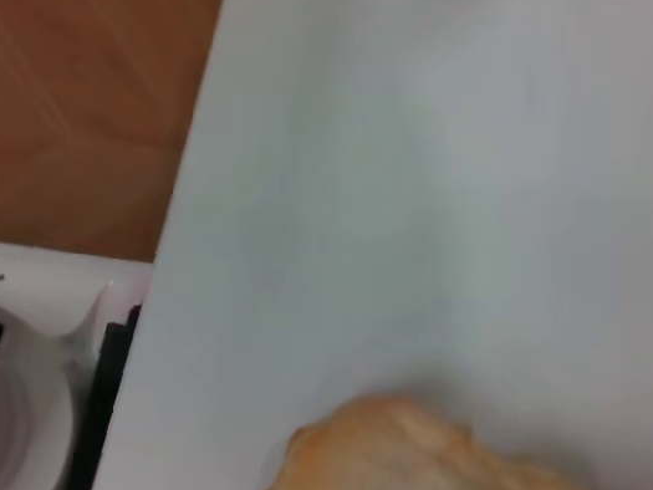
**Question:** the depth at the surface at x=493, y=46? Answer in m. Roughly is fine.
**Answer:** approximately 0.27 m

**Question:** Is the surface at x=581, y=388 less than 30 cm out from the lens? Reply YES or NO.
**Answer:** YES

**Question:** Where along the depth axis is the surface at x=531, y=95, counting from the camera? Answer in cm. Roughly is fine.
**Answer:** approximately 26 cm

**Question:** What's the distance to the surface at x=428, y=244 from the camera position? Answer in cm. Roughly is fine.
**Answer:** approximately 25 cm

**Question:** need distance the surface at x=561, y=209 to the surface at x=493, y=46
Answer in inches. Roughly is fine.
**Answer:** approximately 3 in

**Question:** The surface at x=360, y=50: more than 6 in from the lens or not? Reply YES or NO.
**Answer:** YES

